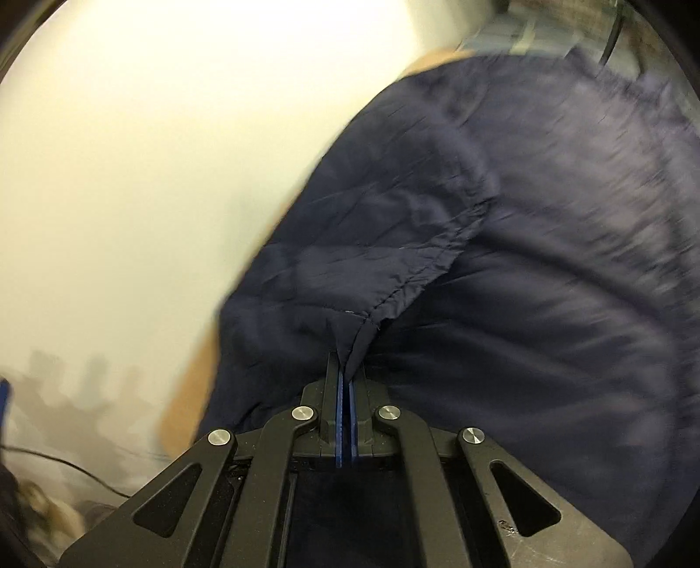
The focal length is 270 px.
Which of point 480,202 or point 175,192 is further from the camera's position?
point 175,192

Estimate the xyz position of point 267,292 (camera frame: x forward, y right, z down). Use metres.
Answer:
(0.218, -0.065, 0.001)

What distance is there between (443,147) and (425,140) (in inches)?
0.72

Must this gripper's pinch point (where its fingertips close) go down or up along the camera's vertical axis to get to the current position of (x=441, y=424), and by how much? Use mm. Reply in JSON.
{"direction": "down", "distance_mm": 34}

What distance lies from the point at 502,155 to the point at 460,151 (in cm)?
3.6

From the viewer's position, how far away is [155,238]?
0.605 ft

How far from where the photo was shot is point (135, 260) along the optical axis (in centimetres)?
17.7

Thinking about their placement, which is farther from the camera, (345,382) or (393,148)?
(393,148)

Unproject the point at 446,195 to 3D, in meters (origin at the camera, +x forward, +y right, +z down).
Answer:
(0.161, 0.066, -0.063)

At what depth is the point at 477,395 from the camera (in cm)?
12.2

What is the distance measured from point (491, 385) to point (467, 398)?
0.58 inches

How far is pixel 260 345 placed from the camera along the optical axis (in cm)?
18.9

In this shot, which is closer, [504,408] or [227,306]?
[504,408]

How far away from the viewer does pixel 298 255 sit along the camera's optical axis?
216 mm

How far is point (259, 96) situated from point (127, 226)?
16.5 centimetres

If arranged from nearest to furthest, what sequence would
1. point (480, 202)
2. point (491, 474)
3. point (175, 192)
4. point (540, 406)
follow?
point (491, 474) < point (540, 406) < point (480, 202) < point (175, 192)

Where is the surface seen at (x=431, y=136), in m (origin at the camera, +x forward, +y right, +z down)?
(0.180, 0.068, -0.122)

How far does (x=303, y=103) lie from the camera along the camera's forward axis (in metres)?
0.228

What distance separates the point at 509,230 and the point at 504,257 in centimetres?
1.8

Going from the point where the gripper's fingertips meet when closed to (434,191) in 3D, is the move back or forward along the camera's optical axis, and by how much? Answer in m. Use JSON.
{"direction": "forward", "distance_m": 0.037}

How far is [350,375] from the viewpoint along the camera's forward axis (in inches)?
4.18

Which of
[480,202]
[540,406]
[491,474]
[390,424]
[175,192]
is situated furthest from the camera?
[175,192]

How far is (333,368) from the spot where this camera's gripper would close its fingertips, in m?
0.020

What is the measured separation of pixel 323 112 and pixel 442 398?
29.3 cm

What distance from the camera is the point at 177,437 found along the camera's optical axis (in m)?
0.240

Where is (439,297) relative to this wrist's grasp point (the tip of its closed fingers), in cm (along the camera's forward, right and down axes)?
(2.2, 5.4, -3.3)

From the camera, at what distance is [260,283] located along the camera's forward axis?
0.229m
